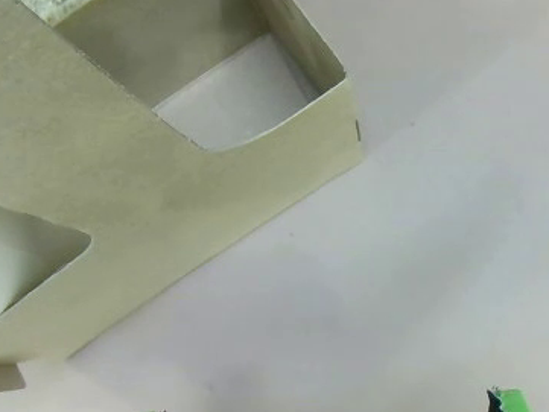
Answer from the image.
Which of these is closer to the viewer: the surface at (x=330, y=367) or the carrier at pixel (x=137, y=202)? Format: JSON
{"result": "carrier at pixel (x=137, y=202)"}
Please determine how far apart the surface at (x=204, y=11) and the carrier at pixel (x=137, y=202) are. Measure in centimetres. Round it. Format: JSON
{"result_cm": 11}
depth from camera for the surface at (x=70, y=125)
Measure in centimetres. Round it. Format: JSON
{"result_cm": 13}
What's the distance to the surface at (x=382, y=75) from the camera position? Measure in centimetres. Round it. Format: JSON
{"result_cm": 26}
